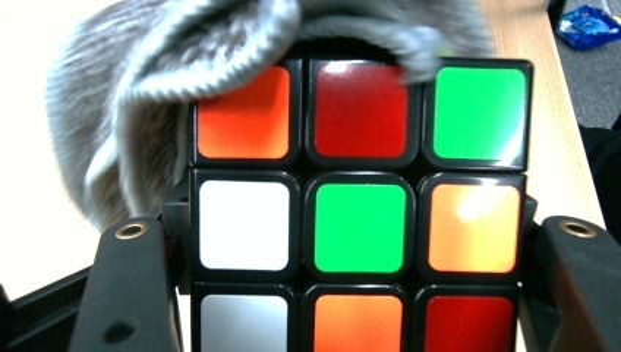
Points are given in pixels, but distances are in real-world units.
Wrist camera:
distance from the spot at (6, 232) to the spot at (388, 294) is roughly 248 millimeters
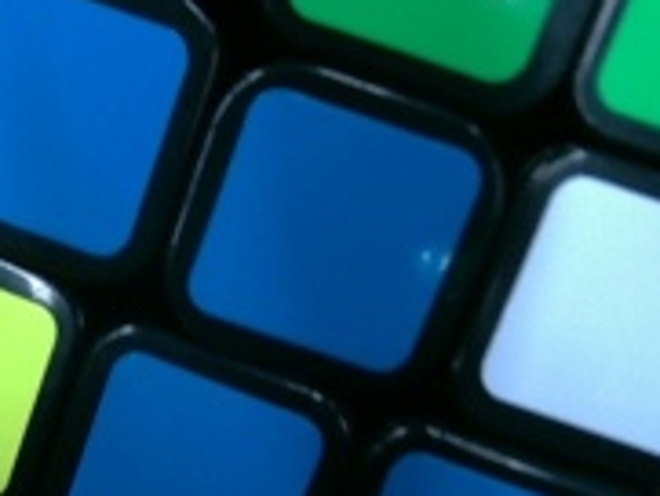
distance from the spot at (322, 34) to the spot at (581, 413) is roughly 27 millimeters
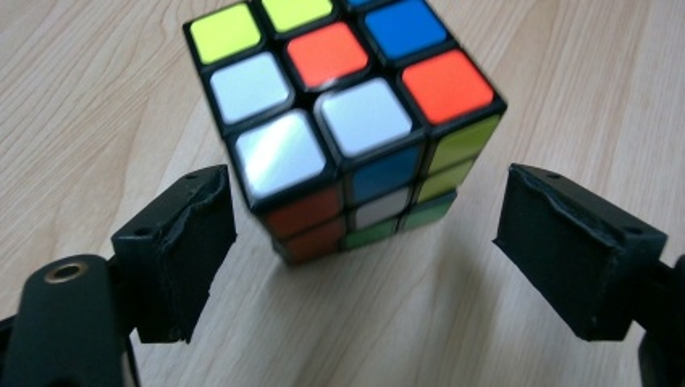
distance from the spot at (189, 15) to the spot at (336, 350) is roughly 166 millimeters
